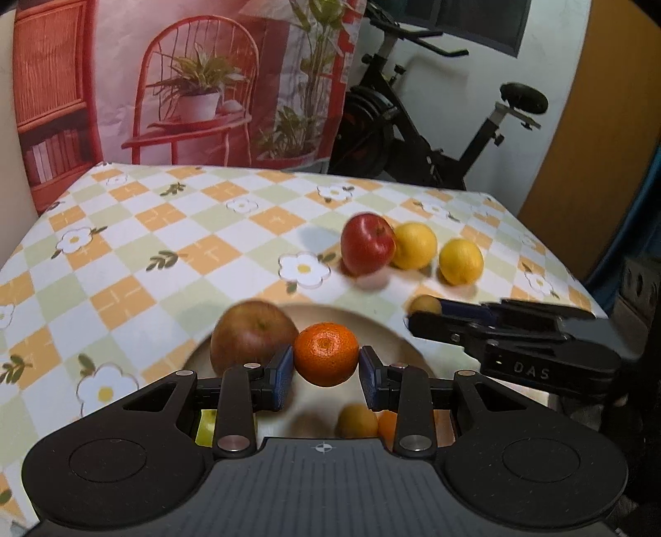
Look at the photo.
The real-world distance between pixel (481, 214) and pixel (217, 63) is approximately 79.4 centimeters.
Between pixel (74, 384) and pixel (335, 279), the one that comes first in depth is pixel (74, 384).
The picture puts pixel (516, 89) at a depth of 75.5 centimeters.
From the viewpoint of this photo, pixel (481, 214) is 53.7 centimeters away.
